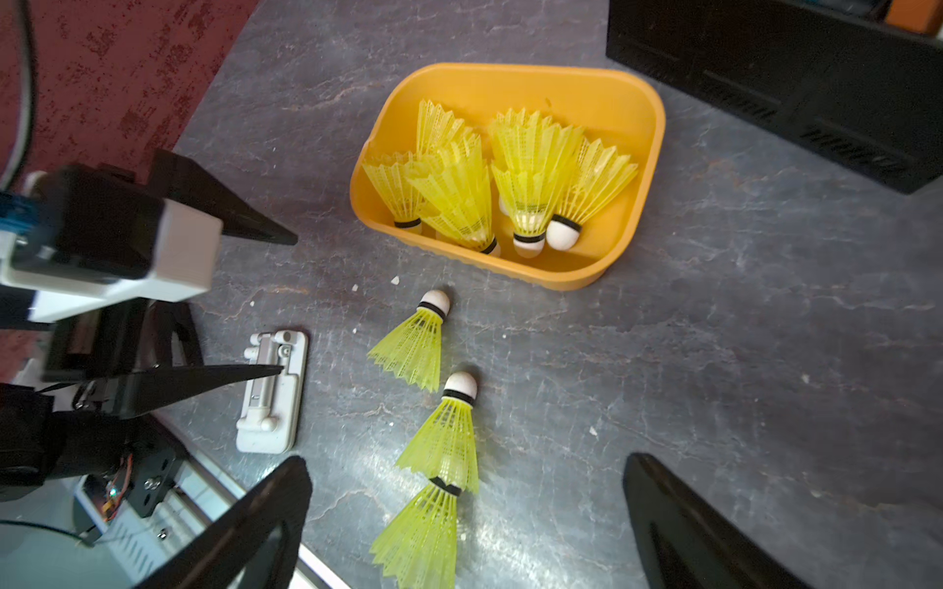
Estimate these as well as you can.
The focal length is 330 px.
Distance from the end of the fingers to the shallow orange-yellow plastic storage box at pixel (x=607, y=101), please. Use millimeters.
282
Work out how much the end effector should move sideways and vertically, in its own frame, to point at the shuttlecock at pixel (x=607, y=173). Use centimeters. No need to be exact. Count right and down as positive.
(10, -5)
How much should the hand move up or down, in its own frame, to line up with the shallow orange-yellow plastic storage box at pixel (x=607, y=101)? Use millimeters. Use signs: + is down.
-95
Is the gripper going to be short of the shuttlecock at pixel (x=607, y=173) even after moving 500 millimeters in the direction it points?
No
